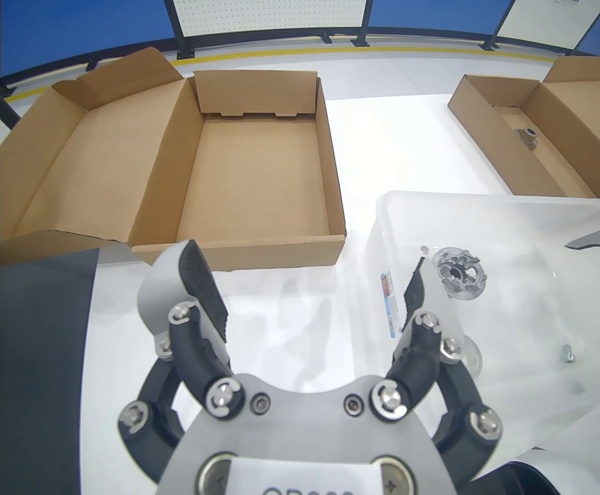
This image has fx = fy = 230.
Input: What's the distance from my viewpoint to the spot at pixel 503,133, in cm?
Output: Roughly 33.9 cm
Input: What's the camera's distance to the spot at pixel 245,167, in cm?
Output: Roughly 35.6 cm
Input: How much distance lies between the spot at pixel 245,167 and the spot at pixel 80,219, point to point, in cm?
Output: Roughly 22.5 cm
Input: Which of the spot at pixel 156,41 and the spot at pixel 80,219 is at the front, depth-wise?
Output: The spot at pixel 80,219
